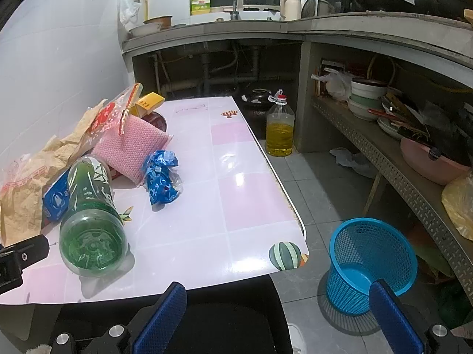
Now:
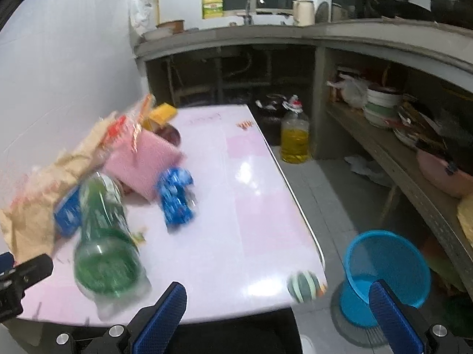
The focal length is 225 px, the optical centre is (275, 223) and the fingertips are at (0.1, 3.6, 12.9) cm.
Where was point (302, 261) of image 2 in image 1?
[285, 234]
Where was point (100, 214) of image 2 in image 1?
[87, 191]
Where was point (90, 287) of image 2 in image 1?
[76, 263]
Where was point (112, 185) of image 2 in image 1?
[100, 166]
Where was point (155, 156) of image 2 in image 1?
[141, 139]
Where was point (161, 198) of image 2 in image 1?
[146, 179]
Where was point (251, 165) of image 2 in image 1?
[235, 149]
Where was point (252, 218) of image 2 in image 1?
[235, 196]
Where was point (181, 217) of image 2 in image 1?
[165, 195]
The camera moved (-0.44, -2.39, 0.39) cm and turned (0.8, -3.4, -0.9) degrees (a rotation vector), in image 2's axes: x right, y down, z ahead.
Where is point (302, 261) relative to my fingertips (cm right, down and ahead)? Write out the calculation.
In image 1: (285, 234)
Lens distortion: small
With the camera's turn undone = (285, 234) rotated by (-0.8, 3.4, 0.9) degrees = (298, 237)
Parallax in y = 237 - 261 = -24 px
Pixels from centre = 237 - 223 = 14 px
Depth = (focal length · move down - pixels from centre · move ahead) / parallax = (225 · (-2.39) - 14 · 0.39) / (-24) = (-537.75 - 5.46) / (-24) = -543.21 / (-24) = 22.6 cm
Right of the camera = (x - centre x) · depth / focal length = (302 - 275) · 22.6 / 225 = 2.7 cm
Down from the camera = (y - centre y) · depth / focal length = (261 - 223) · 22.6 / 225 = 3.8 cm
From the fingertips = (right, down, depth) - fingertips = (2.7, 3.8, 22.6) - (0.1, 3.6, 12.9) = (2.6, 0.2, 9.7) cm
Between the fingers? no
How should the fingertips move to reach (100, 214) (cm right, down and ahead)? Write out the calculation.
In image 1: (87, 191)
Lens distortion: too large to triangulate
Estimated depth ≈ 17.0 cm
Right of the camera ≈ -17.0 cm
Down from the camera ≈ -0.9 cm
From the fingertips = (right, down, depth) - fingertips = (-17.0, -0.9, 17.0) - (0.1, 3.6, 12.9) = (-17.1, -4.5, 4.1) cm
Between the fingers? no
